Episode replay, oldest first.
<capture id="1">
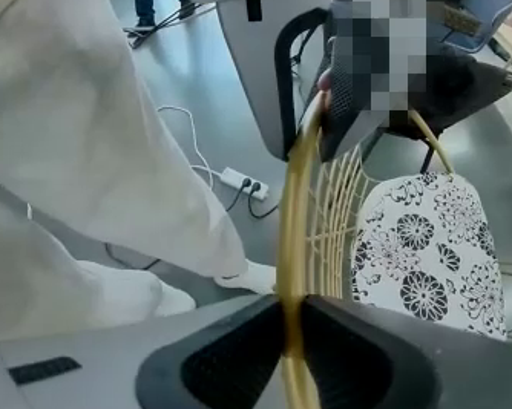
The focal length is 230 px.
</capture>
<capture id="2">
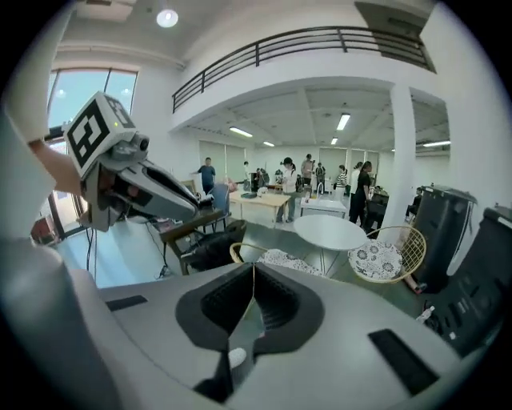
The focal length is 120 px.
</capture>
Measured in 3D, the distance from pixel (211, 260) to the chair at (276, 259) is 41.2 cm.
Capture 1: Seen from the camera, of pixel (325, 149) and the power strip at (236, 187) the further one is the power strip at (236, 187).
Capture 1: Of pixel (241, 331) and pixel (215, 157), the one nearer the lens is pixel (241, 331).
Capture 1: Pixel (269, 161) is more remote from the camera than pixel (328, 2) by 100.7 cm.
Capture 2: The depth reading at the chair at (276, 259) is 75.2 cm.
